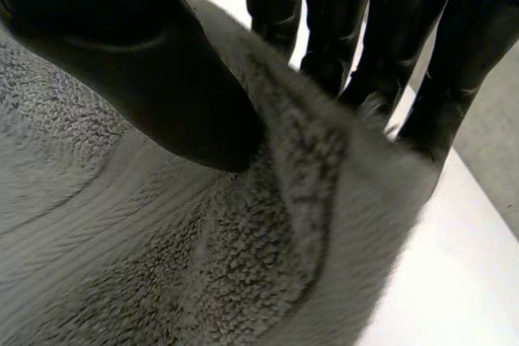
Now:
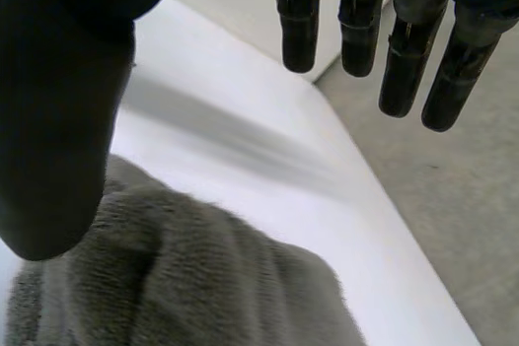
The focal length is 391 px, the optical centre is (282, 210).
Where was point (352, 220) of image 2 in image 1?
out of view
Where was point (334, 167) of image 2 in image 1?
out of view
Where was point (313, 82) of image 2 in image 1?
out of view
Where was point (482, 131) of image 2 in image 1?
out of view
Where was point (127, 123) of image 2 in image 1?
out of view
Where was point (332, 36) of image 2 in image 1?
out of view
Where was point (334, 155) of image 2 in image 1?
out of view
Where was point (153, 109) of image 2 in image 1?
out of view
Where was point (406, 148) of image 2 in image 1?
out of view
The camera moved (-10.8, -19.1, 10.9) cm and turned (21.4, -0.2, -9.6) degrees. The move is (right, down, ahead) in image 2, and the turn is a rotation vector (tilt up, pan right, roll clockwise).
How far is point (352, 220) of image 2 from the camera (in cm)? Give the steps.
Match in image 1: out of view, so can't triangulate
Estimated depth ≈ 53.8 cm
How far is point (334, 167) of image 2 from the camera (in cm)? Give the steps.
Match in image 1: out of view, so can't triangulate
Estimated depth ≈ 62.7 cm
